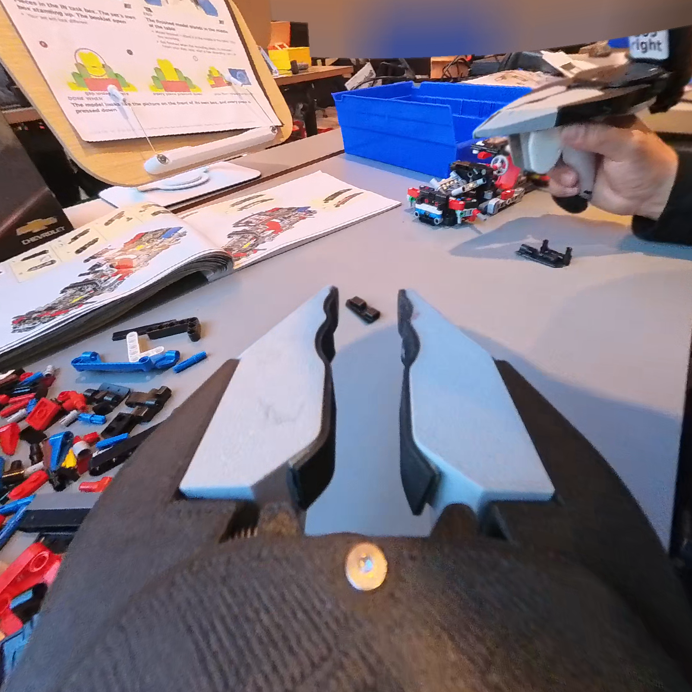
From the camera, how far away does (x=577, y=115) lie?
0.860 feet

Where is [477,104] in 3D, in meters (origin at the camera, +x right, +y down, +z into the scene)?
(0.248, -0.453, 0.602)

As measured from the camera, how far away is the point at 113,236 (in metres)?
0.395

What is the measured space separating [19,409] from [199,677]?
0.280m

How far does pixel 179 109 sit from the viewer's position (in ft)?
1.504

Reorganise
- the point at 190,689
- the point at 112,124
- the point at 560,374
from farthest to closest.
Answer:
the point at 112,124 → the point at 560,374 → the point at 190,689

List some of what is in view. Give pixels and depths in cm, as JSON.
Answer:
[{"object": "blue bin", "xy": [404, 124], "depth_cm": 52.3}, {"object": "grey table", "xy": [516, 335], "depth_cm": 25.6}, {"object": "stand", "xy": [215, 150], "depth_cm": 47.6}, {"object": "open instruction booklet", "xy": [135, 250], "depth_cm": 36.7}, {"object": "partly built model", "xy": [466, 187], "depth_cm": 39.2}]

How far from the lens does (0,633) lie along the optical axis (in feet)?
0.514

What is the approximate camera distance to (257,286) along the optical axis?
33.8 centimetres

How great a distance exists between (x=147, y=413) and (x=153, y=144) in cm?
37.9

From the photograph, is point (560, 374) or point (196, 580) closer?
point (196, 580)

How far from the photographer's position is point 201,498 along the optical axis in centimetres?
6.7

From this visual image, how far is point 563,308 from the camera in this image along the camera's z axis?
27.4 cm

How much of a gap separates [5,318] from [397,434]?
34.3 centimetres

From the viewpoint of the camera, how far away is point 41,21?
373 millimetres

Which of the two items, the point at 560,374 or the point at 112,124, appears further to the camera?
the point at 112,124

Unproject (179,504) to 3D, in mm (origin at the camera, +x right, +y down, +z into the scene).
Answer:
(-29, 27, 66)

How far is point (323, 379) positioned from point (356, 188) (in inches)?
19.47
